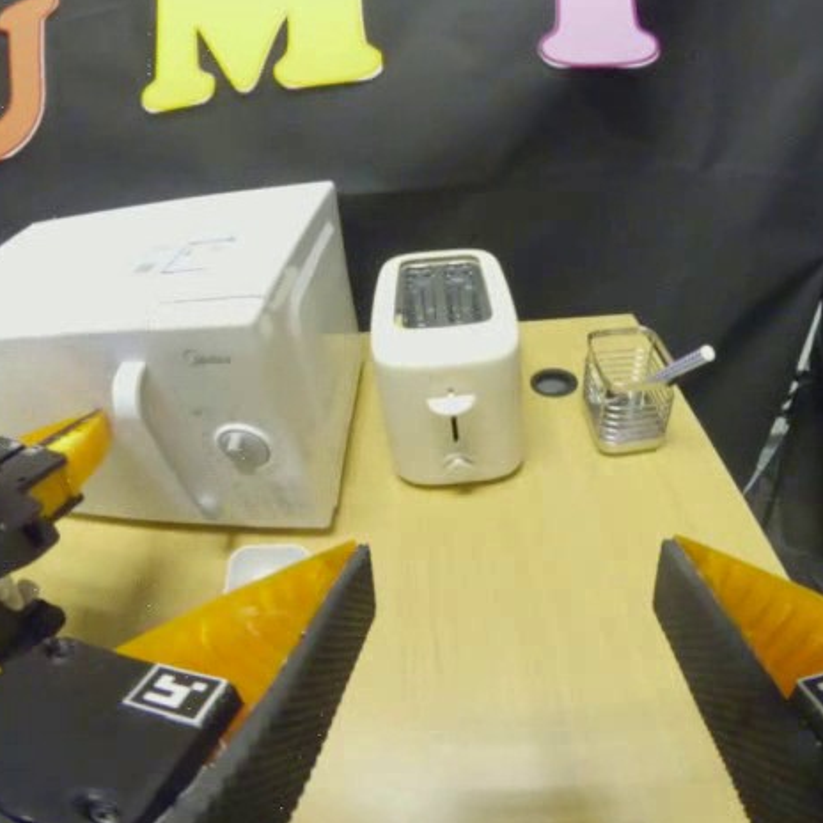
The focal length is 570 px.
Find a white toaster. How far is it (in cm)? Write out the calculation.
Position in the image: (447, 364)
Edges: (375, 374), (520, 361)
Apparent span = sqrt((520 - 375)^2 + (374 - 361)^2) = 146 px
Real span: about 11.7 cm
Distance from the camera = focal length * real span / apparent span = 570 * 11.7 / 146 = 45.7 cm
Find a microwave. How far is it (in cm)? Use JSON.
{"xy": [167, 355], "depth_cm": 32.9}
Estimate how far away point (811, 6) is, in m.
0.655
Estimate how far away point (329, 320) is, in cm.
51.8
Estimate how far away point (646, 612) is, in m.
0.375
